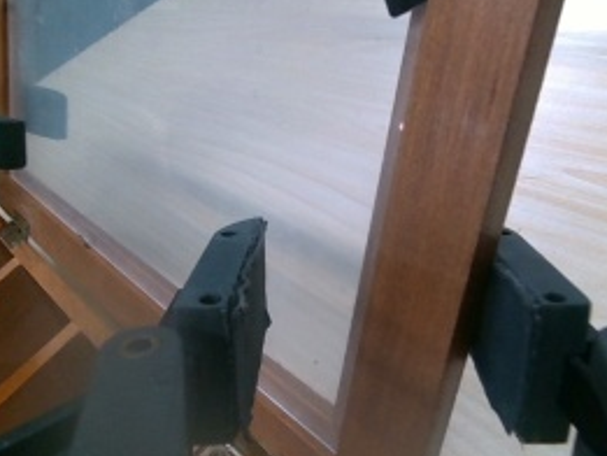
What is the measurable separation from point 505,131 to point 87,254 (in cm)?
16.5

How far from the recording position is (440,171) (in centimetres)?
7.5

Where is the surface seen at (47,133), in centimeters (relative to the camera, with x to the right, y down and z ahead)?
(-11.1, -4.1, 22.2)

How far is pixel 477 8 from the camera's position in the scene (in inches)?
2.70

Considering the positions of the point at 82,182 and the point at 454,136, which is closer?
the point at 454,136

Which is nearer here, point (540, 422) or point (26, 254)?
point (540, 422)

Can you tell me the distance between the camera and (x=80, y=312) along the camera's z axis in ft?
0.595

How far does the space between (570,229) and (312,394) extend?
14.6cm

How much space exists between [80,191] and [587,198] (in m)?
0.208

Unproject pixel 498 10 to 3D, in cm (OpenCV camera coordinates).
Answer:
(2.6, -2.9, 6.7)

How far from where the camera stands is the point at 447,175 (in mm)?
74

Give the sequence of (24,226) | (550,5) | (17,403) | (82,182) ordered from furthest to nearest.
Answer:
(24,226), (82,182), (17,403), (550,5)

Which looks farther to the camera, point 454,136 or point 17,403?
point 17,403

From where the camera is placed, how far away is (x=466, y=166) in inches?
2.87

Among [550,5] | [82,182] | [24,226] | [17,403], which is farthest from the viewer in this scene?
[24,226]

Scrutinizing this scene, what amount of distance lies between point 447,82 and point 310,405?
67 millimetres

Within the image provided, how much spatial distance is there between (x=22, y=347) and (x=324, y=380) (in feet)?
0.580

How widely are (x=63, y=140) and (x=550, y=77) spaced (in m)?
0.242

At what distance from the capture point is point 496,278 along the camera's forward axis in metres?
0.078

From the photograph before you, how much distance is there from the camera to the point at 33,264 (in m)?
0.214

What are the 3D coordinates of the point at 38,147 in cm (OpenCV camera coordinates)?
(-11.9, -3.6, 23.0)

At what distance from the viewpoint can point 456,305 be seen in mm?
77

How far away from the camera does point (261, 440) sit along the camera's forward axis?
0.369 ft
